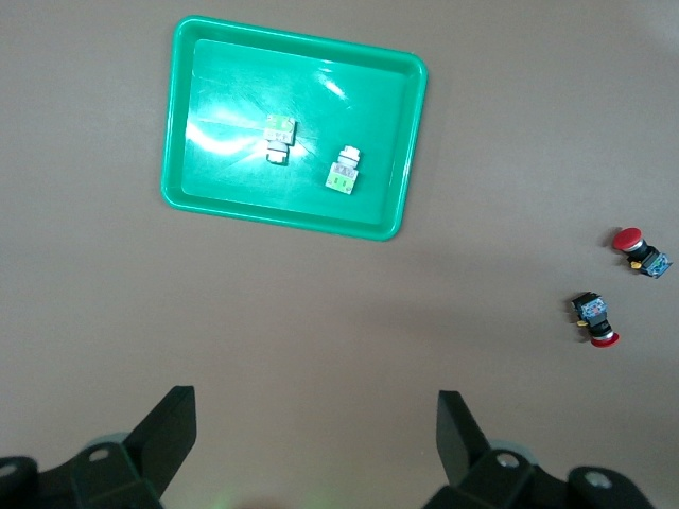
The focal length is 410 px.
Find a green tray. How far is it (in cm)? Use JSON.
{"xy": [350, 94], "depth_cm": 56.9}
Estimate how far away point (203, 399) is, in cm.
64.6
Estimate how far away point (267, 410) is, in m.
0.653
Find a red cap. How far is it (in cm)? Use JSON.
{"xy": [628, 238], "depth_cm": 59.0}
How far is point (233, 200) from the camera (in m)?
0.592
